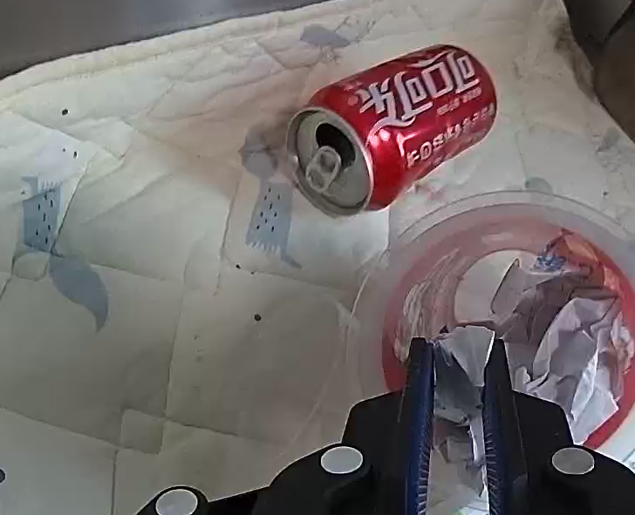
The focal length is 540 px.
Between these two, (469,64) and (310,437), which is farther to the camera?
(469,64)

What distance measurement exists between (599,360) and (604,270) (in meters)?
0.025

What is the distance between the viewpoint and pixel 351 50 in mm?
323

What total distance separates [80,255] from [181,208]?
0.054 meters

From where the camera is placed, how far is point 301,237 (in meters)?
0.259

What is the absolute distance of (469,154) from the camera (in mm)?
330

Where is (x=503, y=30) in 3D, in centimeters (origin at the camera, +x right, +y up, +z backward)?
(15.4, 19.8, -41.5)

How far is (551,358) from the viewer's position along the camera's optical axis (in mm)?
131

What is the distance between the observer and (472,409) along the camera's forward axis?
0.121 meters

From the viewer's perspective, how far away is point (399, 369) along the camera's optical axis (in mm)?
137

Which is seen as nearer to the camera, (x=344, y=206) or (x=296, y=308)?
(x=296, y=308)

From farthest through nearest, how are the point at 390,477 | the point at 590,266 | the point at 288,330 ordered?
the point at 288,330, the point at 590,266, the point at 390,477

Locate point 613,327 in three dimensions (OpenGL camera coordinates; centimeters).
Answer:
(7.8, -2.0, -12.8)

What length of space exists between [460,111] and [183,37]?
0.467ft

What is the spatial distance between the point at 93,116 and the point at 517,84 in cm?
32.6

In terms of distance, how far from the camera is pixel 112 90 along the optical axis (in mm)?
221

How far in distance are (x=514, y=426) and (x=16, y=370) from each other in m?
0.188

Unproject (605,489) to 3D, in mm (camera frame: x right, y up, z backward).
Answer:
(38, -34, -63)

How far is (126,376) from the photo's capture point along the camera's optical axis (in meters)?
0.201

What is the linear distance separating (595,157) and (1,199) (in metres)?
0.392

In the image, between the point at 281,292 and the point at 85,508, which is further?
the point at 281,292

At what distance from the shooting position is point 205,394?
0.674ft

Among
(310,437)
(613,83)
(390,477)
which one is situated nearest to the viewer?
(390,477)
